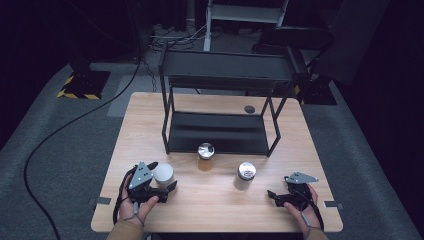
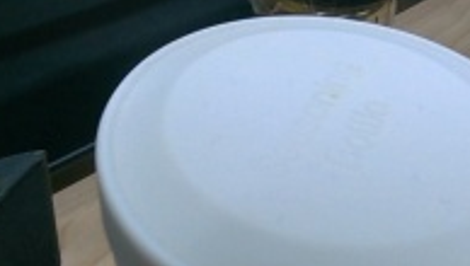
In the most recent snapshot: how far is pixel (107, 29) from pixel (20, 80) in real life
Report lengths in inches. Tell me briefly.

Pixel (20, 80) and pixel (107, 29) sit about 2.6 inches from each other.

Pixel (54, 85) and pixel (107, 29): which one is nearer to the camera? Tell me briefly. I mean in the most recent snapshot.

Between pixel (54, 85) and pixel (107, 29), the lens is nearest to pixel (54, 85).

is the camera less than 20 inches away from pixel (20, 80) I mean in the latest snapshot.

Yep.

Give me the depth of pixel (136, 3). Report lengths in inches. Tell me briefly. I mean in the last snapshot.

The camera is separated from pixel (136, 3) by 13.8 inches.

